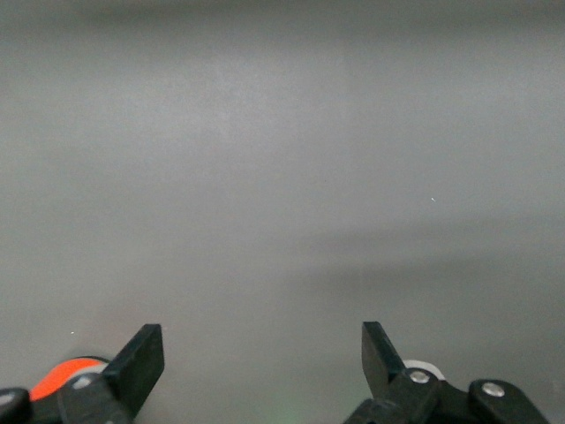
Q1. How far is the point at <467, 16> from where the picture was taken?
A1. Roughly 54.3 cm

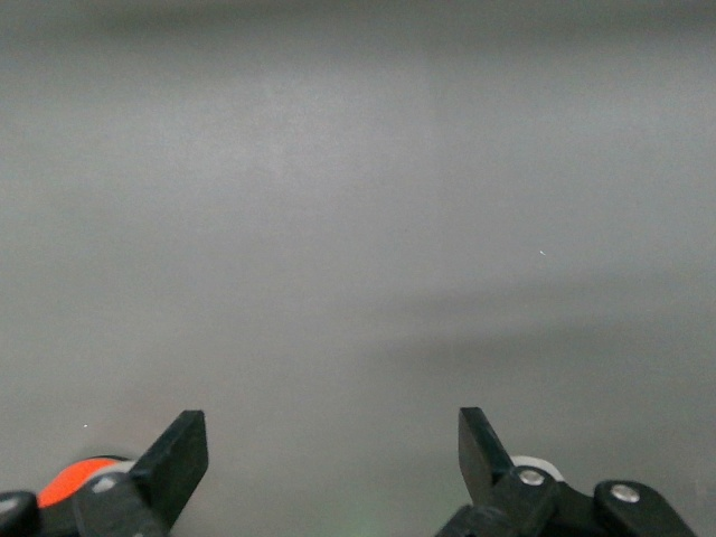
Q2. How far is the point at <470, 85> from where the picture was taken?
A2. Roughly 56.1 cm

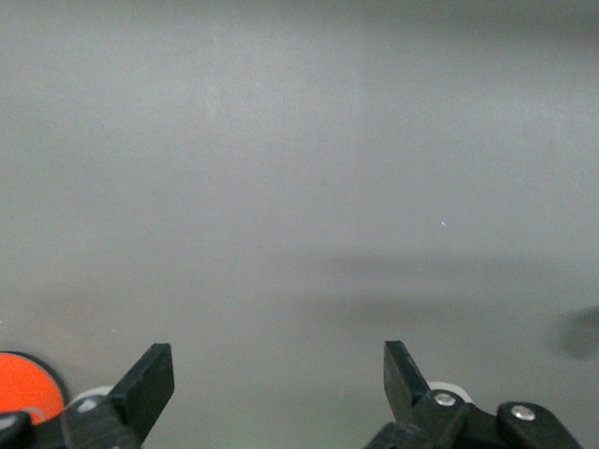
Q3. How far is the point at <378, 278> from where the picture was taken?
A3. Roughly 56.1 cm

